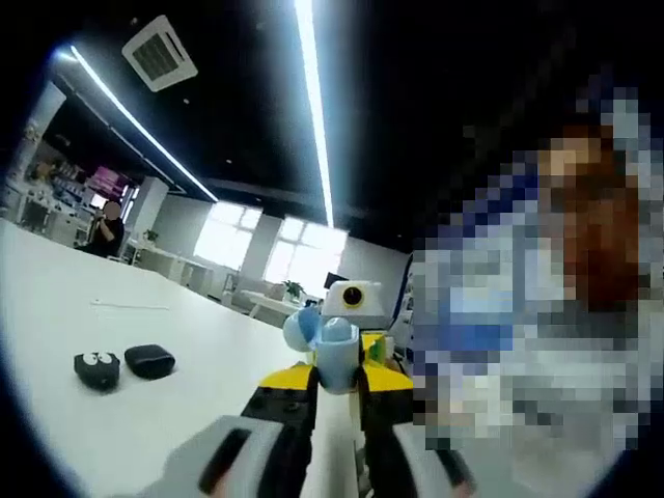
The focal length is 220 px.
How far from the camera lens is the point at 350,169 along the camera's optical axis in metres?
3.006

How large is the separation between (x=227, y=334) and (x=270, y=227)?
16.352ft

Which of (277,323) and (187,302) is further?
(277,323)

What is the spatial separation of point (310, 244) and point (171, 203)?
184.55 inches

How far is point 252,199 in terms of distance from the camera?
192.29 inches

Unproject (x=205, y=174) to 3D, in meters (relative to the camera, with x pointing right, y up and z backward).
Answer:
(-2.885, 1.949, -3.901)

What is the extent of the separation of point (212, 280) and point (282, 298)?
3143mm

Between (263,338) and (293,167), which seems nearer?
(263,338)

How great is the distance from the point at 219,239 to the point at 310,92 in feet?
15.414

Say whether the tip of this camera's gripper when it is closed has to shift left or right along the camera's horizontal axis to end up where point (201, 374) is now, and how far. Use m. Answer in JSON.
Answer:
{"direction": "left", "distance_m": 0.228}

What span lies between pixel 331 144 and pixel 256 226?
3359 millimetres

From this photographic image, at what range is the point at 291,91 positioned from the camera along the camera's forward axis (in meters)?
1.740

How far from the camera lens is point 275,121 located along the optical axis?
7.333ft

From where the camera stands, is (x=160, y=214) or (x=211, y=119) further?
(x=160, y=214)

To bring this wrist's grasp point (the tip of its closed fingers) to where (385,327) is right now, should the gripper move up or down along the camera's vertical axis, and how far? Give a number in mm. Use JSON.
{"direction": "down", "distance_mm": 27}

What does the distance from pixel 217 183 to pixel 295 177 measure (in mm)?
2149

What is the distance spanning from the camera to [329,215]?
4287 millimetres

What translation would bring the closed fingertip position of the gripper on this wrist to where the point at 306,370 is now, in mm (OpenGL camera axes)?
(-13, -6, 19)

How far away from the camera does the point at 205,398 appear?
223mm

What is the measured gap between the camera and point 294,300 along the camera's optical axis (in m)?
3.301

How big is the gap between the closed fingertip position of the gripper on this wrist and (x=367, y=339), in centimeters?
3.6

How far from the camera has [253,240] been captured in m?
5.151

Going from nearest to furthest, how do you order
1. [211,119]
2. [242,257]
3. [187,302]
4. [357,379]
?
[357,379] → [187,302] → [211,119] → [242,257]

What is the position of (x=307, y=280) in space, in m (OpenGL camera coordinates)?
(-0.679, -0.401, -5.019)

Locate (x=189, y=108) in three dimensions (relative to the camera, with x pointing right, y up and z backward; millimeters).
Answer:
(-2074, 2177, -1945)

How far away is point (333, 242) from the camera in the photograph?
522.8 centimetres

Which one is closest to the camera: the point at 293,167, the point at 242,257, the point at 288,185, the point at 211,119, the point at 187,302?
the point at 187,302
